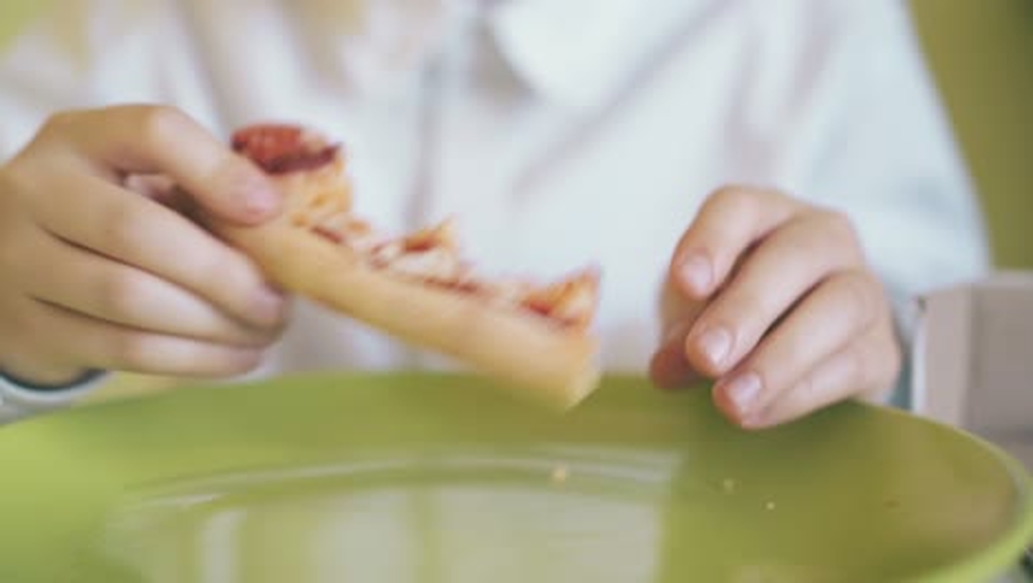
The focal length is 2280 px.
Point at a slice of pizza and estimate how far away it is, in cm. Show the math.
Location: (416, 274)
Opposite edges: (235, 146), (597, 376)
Span in the image = sqrt((597 - 235)^2 + (376 - 146)^2) = 429 px
True span: about 11.5 cm
Distance = focal length * true span / span in the image = 2280 * 11.5 / 429 = 61.1 cm
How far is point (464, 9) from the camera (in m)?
0.808
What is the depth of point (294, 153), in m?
0.638
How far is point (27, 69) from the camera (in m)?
0.830
